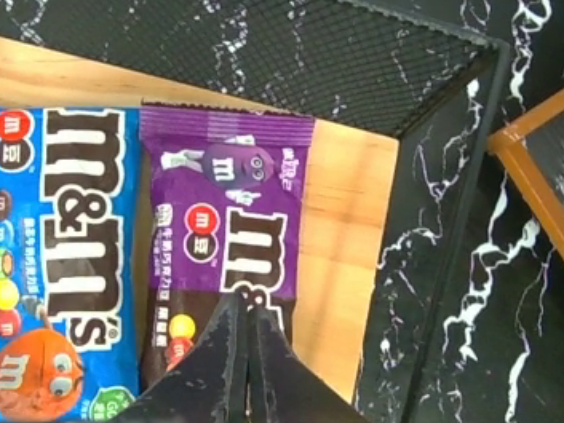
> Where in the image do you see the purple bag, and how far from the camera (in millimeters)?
(x=224, y=238), 216 millimetres
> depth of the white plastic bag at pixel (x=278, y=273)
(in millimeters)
not in the image
